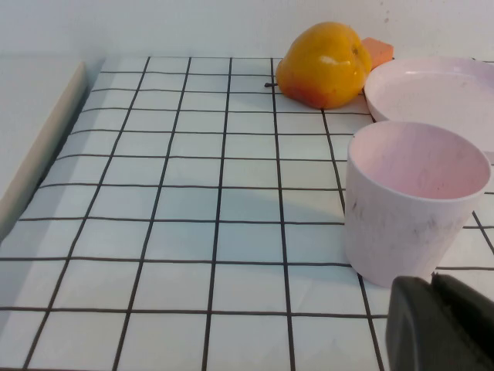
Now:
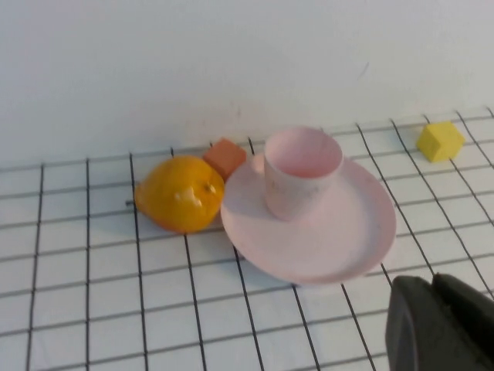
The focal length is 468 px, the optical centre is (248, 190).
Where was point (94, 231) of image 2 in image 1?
[233, 102]
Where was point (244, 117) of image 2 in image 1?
[391, 25]
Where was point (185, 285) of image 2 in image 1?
[322, 146]
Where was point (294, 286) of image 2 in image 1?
hidden
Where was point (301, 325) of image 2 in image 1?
hidden
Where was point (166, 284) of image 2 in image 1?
[302, 143]
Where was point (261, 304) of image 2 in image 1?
hidden
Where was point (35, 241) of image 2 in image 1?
[179, 102]
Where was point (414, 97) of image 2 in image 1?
out of view
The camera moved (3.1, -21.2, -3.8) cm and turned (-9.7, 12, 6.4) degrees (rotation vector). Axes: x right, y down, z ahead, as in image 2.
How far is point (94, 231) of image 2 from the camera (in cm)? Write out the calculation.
In image 1: (233, 102)
Lens distortion: small
With the camera's turn undone = (233, 102) rotated by (9.7, -12, -6.4) degrees = (114, 20)
Parallax in y = 20 - 231 = -211 px
Pixels from centre = 20 - 190 = -170 px
Depth = (focal length × move down - pixels from centre × move ahead) / parallax = (468 × (-21.2) - (-170) × (-3.8)) / (-211) = (-9921.6 - 646) / (-211) = -10567.6 / (-211) = 50.1 cm
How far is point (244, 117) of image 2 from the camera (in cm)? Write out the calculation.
In image 1: (391, 25)
Lens distortion: small
With the camera's turn undone = (391, 25) rotated by (9.7, -12, -6.4) degrees = (272, -73)
Parallax in y = -73 - 117 = -190 px
Pixels from centre = -73 - 190 = -263 px
Depth = (focal length × move down - pixels from centre × move ahead) / parallax = (468 × (-21.2) - (-263) × (-3.8)) / (-190) = (-9921.6 - 999.4) / (-190) = -10921 / (-190) = 57.5 cm
